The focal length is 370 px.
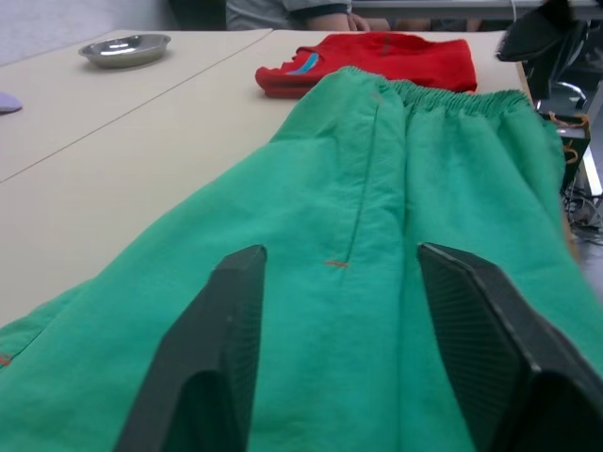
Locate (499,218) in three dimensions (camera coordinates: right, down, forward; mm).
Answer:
(92, -3, 171)

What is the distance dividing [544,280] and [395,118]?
0.16 m

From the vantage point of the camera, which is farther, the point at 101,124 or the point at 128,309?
the point at 101,124

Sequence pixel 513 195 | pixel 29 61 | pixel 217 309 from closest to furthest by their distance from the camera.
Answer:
pixel 217 309 < pixel 513 195 < pixel 29 61

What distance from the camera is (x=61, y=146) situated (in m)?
0.34

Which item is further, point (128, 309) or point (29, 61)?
point (29, 61)

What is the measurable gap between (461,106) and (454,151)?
6.6 cm

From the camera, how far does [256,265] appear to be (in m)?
0.09

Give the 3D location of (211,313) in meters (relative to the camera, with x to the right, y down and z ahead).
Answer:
(-0.016, 0.015, 0.065)

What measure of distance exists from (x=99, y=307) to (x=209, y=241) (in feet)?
0.16

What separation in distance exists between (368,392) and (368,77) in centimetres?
24.8

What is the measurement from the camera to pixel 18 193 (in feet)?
0.92

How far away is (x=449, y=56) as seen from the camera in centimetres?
41.7

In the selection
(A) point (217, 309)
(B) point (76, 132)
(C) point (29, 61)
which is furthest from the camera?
(C) point (29, 61)

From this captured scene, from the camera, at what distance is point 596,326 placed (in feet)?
0.39

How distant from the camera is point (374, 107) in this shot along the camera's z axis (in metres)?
0.27

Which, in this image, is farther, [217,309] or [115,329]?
[115,329]

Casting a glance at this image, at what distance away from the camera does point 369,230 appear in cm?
16.9

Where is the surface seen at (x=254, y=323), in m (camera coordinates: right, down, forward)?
(-0.010, 0.020, 0.076)

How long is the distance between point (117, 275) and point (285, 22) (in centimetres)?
92.1

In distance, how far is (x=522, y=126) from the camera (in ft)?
0.81

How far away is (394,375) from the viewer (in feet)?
0.41

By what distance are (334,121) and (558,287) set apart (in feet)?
0.56
